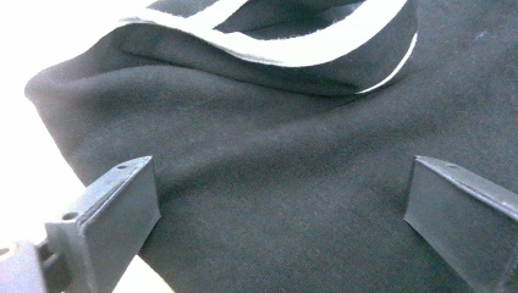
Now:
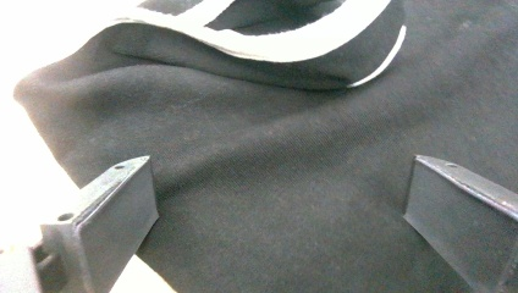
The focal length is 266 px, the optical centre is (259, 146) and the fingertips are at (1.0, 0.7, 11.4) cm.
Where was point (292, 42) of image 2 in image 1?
[301, 46]
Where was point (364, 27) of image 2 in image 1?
[374, 34]
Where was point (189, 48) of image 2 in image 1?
[198, 50]
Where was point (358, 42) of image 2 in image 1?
[368, 48]
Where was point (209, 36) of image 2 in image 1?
[218, 38]
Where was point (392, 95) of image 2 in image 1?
[402, 104]
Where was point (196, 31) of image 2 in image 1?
[205, 33]
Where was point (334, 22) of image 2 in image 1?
[344, 29]
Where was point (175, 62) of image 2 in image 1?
[183, 64]
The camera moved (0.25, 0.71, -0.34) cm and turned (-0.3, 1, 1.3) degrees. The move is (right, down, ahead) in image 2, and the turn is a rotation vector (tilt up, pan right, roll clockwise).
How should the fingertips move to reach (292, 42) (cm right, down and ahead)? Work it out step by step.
Same point in image 1: (301, 46)
Lens distortion: small
Corrected for the turn = (301, 46) rotated by (0.3, -1, -1.3) degrees = (294, 44)
Parallax in x = 294 - 292 = 2 px, too small to triangulate
Depth: about 13.1 cm
Right of the camera = (x - centre x) * depth / focal length = (292 - 259) * 13.1 / 266 = 1.6 cm
Down from the camera = (y - centre y) * depth / focal length = (42 - 146) * 13.1 / 266 = -5.1 cm
Offset = (right, down, depth) - fingertips = (1.6, -5.1, 13.1) - (1.0, 0.7, 11.4) = (0.6, -5.8, 1.7) cm
If I closed now, would that point be between the fingertips? no
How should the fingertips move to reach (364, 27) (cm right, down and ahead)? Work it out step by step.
Same point in image 1: (374, 34)
Lens distortion: small
Corrected for the turn = (374, 34) rotated by (0.3, -1, -1.3) degrees = (366, 31)
Parallax in y = 31 - 27 = 4 px, too small to triangulate
Depth: about 13.7 cm
Right of the camera = (x - centre x) * depth / focal length = (364 - 259) * 13.7 / 266 = 5.4 cm
Down from the camera = (y - centre y) * depth / focal length = (27 - 146) * 13.7 / 266 = -6.1 cm
Offset = (right, down, depth) - fingertips = (5.4, -6.1, 13.7) - (1.0, 0.7, 11.4) = (4.4, -6.8, 2.3) cm
If I closed now, would that point be between the fingertips? no
